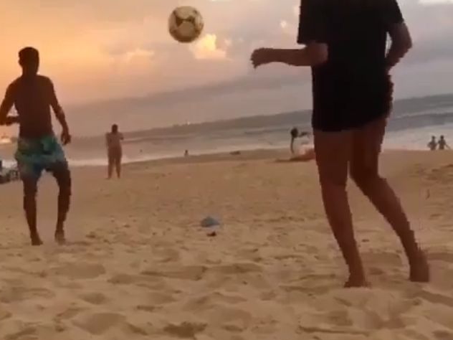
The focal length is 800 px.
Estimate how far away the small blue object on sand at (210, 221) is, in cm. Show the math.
Opposite edges: (200, 224), (219, 221)
Real size ≈ 19.7 cm
Apparent size = √((219 − 200)² + (224 − 221)²) = 19 px
Depth = focal length × real size ÷ apparent size = 800 × 19.7 ÷ 19 = 829.5 cm
